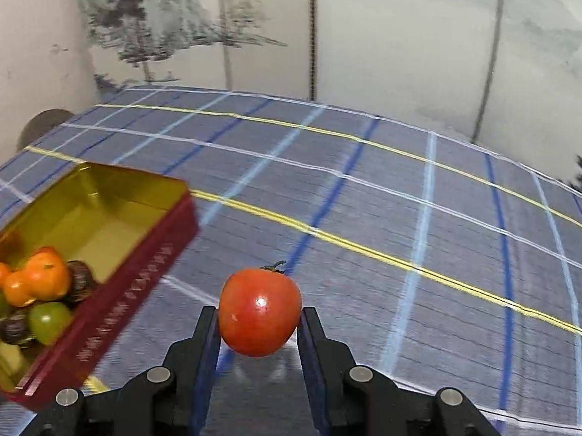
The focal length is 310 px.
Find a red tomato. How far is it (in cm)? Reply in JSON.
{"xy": [260, 302], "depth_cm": 10.3}
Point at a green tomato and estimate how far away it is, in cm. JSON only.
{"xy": [49, 318], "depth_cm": 19.3}
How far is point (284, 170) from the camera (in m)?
0.369
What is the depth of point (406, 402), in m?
0.062
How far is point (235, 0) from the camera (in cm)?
87.8
